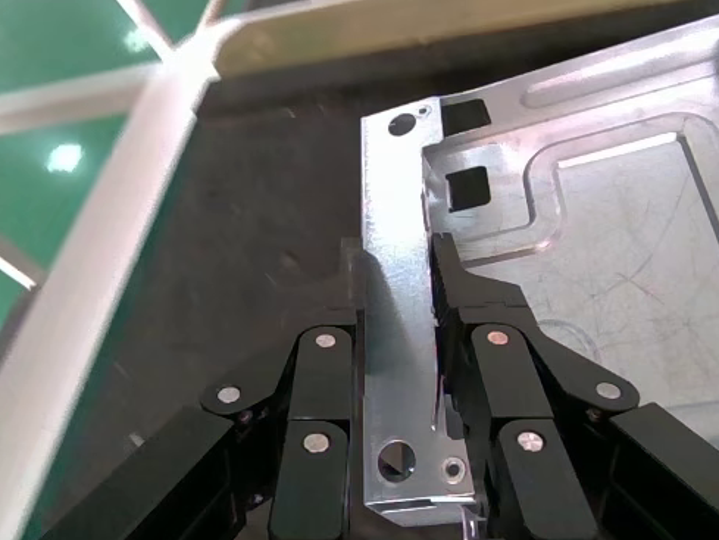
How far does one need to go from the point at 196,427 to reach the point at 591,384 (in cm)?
6.6

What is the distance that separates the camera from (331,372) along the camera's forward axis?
4.41 inches

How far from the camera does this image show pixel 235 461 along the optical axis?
0.10 metres

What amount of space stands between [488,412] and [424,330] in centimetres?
5.2

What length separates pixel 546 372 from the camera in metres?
0.11

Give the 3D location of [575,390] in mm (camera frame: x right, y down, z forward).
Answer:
(36, 20, 108)

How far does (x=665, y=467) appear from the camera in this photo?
91 millimetres

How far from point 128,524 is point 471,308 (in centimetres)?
7.7

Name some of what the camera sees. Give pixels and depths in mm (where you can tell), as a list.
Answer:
- flange [406,336]: 152 mm
- plate [632,262]

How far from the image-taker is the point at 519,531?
0.08 m

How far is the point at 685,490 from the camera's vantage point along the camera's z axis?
88 mm

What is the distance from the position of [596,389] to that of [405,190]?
0.09 m

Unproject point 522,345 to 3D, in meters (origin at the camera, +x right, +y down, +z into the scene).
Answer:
(0.030, 0.014, 0.118)

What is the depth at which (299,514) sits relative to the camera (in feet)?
0.27

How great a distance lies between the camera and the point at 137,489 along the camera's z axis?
87 millimetres
